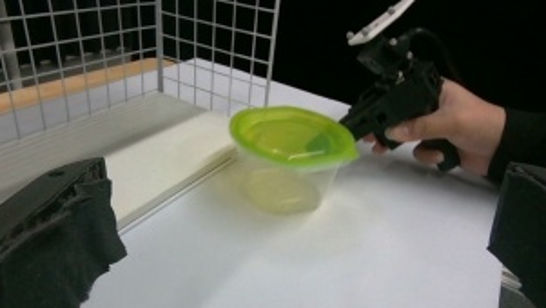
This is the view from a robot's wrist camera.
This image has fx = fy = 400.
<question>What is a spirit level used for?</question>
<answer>A spirit level is used to check whether a surface is perfectly horizontal or vertical.</answer>
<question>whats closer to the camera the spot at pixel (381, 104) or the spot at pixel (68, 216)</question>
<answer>The spot at pixel (68, 216).</answer>
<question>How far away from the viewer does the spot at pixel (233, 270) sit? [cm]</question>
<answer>Approximately 27.1 centimetres.</answer>
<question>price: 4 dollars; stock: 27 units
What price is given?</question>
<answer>4 dollars</answer>
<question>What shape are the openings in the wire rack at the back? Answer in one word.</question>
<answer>Rectangular</answer>
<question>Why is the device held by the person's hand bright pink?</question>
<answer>The device in the person's hand is actually mostly black, not bright pink.</answer>
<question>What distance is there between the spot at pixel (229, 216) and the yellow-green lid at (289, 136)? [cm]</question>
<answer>Approximately 9.9 centimetres.</answer>
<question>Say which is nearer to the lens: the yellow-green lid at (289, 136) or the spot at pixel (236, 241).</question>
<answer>The spot at pixel (236, 241).</answer>
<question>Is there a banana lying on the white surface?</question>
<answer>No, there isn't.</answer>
